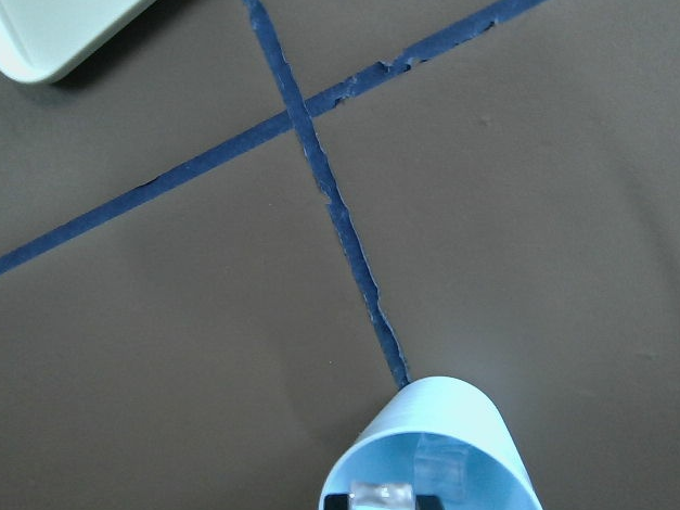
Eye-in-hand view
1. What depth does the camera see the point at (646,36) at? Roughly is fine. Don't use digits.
two hundred six millimetres
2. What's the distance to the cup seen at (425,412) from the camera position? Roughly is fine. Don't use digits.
one hundred eighty-two millimetres
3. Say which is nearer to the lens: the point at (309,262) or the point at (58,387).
the point at (309,262)
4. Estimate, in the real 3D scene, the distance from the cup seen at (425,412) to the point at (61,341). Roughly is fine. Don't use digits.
two hundred thirty-five millimetres
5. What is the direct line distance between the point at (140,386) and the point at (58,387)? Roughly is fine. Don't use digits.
sixty-one millimetres
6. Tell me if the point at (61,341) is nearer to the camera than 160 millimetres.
no
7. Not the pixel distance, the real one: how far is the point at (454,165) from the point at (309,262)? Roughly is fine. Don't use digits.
eighty-five millimetres
